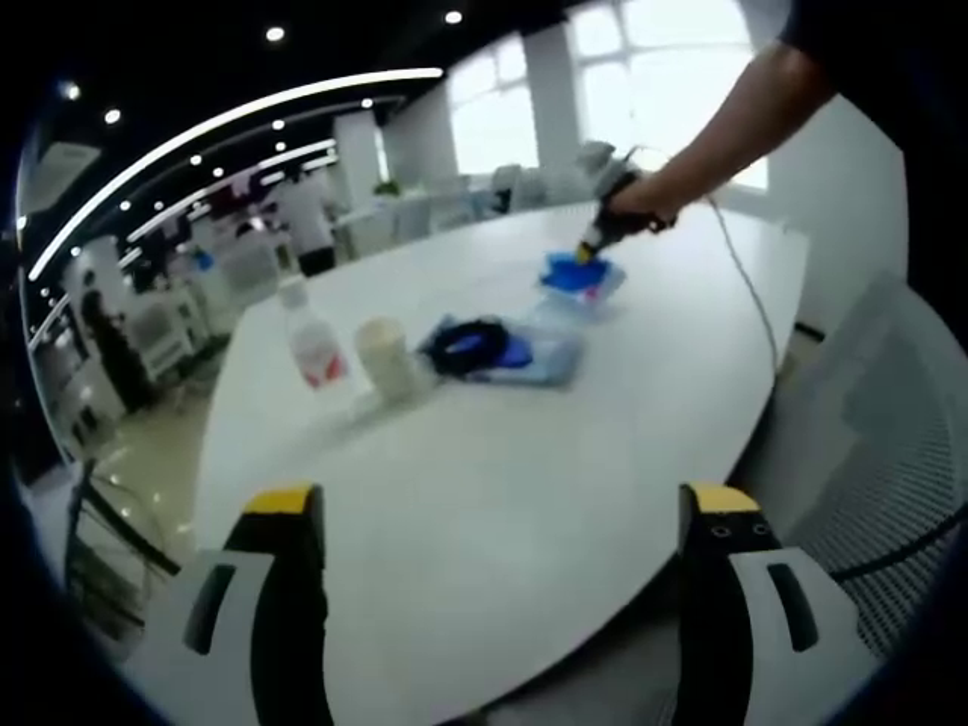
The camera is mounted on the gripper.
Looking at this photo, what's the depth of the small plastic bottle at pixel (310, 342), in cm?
Estimated at 28.8 centimeters.

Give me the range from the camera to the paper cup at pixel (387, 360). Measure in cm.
34.4 centimeters or so.

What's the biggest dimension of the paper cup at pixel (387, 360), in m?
I'd say 0.101 meters.

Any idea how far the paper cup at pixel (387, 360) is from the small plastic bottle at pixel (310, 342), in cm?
roughly 9.0 centimeters

